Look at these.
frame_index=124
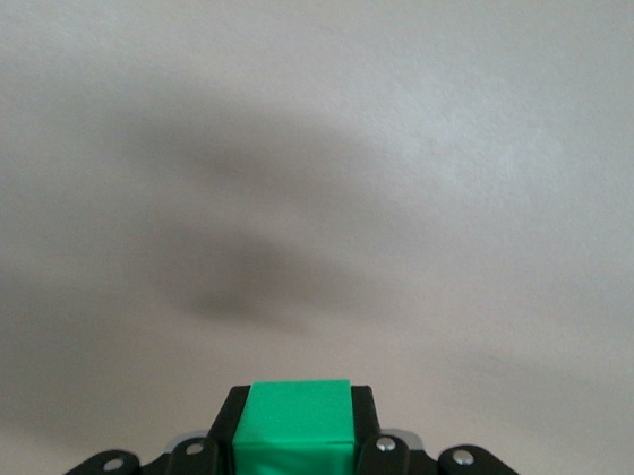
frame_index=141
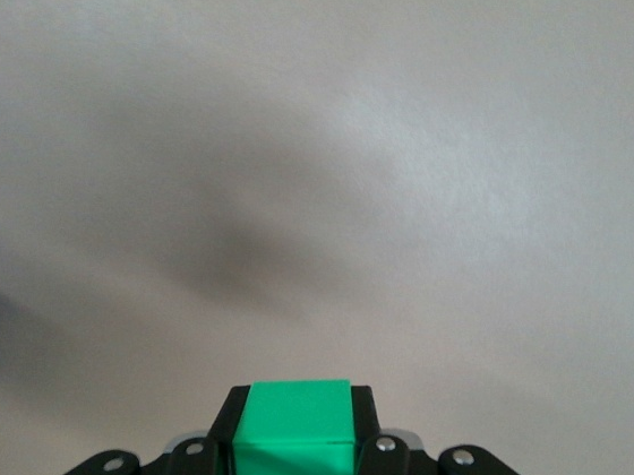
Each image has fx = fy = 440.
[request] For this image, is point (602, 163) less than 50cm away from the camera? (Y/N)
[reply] Y
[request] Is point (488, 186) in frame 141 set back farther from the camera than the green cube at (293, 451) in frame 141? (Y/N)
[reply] Y
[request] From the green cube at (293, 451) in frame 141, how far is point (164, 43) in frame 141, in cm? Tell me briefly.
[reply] It's about 25.9cm.
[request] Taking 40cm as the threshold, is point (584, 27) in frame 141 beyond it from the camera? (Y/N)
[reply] N
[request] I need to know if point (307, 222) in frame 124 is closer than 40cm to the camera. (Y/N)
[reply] Y
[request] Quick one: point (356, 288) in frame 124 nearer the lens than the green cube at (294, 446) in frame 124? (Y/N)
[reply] N
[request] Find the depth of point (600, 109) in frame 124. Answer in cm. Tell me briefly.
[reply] Close to 24.1cm.
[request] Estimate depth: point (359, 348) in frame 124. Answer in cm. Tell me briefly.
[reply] Maybe 28.5cm.
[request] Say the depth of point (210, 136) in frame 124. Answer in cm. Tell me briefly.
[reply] About 26.2cm from the camera.
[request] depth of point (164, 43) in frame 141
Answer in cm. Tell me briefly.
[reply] Maybe 28.0cm.
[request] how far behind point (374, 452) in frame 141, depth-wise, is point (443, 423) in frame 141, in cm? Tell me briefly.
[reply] Point (443, 423) in frame 141 is 20.4cm farther back.
